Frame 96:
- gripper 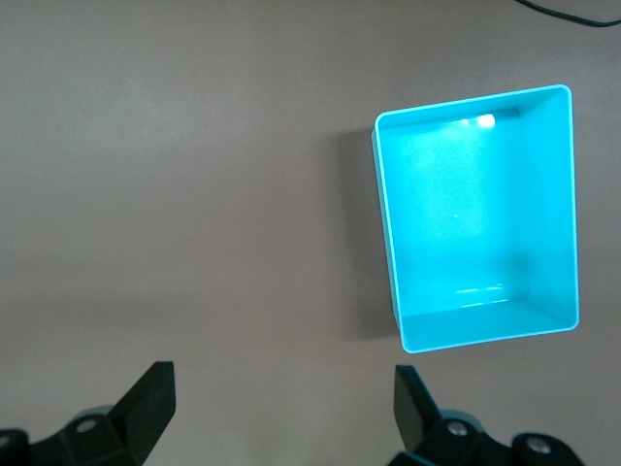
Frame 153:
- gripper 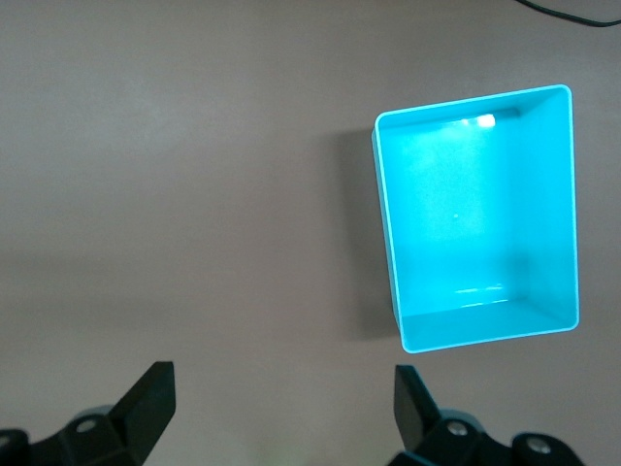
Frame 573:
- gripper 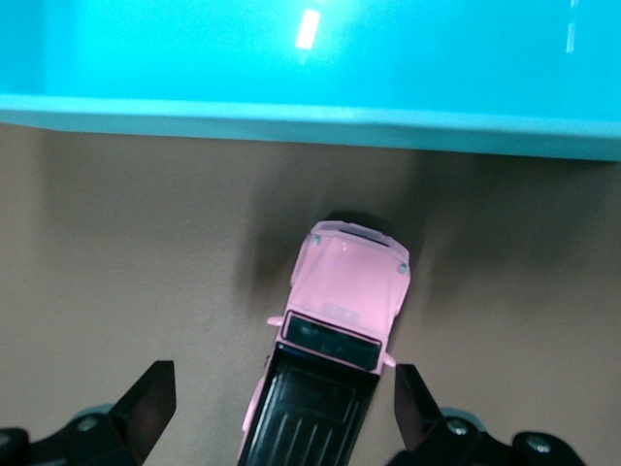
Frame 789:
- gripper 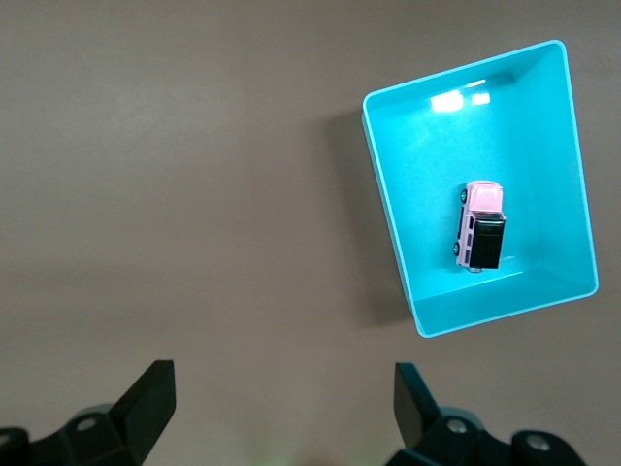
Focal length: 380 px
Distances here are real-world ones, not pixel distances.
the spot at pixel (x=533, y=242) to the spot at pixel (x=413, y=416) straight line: 0.547 metres
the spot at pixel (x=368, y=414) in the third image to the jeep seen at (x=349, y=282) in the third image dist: 0.086 metres
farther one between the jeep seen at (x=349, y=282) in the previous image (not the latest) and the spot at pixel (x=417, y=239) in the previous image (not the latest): the spot at pixel (x=417, y=239) in the previous image (not the latest)
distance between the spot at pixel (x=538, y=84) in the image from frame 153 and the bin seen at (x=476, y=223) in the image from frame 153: 0.222 metres
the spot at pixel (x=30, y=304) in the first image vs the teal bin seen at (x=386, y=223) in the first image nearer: the teal bin seen at (x=386, y=223) in the first image
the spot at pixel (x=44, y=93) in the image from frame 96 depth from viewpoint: 0.554 metres
